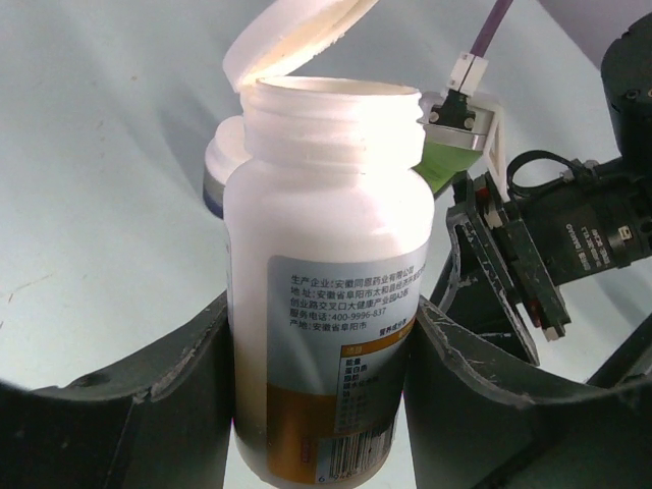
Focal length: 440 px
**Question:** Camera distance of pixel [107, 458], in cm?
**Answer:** The camera is 5.7 centimetres from pixel [107, 458].

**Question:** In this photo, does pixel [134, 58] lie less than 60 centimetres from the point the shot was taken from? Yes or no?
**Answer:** yes

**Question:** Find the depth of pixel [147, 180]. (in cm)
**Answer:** Around 36.2 centimetres.

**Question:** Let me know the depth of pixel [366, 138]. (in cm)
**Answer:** I'd say 8.4 centimetres.

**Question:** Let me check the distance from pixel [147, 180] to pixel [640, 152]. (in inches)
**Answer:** I'd say 13.2 inches.

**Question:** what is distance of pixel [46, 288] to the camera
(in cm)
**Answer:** It's about 30.8 centimetres away.

